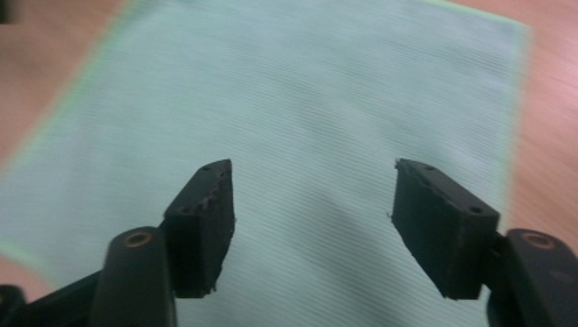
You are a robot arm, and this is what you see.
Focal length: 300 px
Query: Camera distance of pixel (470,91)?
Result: That's 16.9cm.
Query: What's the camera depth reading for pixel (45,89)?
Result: I'd say 18.1cm.
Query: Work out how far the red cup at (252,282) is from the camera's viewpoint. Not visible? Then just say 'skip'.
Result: skip
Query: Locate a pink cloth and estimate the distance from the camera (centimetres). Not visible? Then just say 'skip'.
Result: skip
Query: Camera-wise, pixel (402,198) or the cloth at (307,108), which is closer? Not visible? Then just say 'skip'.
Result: Pixel (402,198) is the nearer one.
